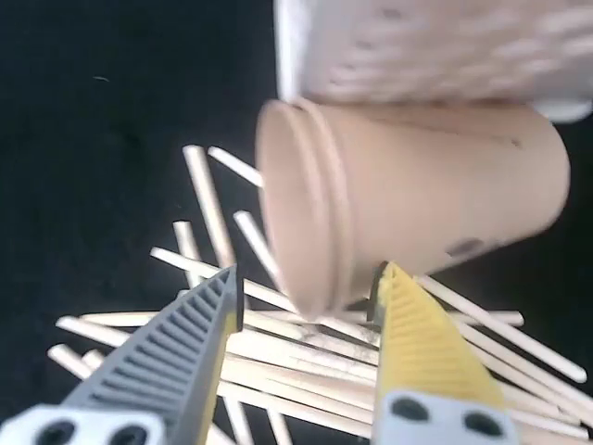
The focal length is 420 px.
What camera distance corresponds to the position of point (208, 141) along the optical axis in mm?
185

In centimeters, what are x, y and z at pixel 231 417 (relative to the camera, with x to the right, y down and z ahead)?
(-2.4, 8.9, 18.7)

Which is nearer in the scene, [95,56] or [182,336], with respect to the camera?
[182,336]

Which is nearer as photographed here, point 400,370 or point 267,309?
point 400,370

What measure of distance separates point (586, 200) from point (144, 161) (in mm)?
201

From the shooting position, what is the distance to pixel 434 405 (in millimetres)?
76

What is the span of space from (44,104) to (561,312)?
24.9 cm

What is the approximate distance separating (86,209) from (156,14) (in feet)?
0.294

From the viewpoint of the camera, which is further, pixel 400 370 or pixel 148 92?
pixel 148 92

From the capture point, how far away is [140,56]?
7.18 inches

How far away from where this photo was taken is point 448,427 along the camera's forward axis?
0.072m

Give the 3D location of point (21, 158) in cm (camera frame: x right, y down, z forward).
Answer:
(-11.4, -2.5, 18.2)

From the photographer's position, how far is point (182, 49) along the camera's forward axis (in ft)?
0.601

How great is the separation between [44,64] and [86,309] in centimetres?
10.7

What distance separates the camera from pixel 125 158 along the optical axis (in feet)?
0.604

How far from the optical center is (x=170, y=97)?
184mm

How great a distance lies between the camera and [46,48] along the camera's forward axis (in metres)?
0.181

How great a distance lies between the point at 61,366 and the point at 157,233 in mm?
73

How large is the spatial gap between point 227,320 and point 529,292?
0.151 meters

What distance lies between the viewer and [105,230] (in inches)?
7.28

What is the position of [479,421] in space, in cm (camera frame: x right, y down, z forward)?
(3.4, 3.6, 7.4)
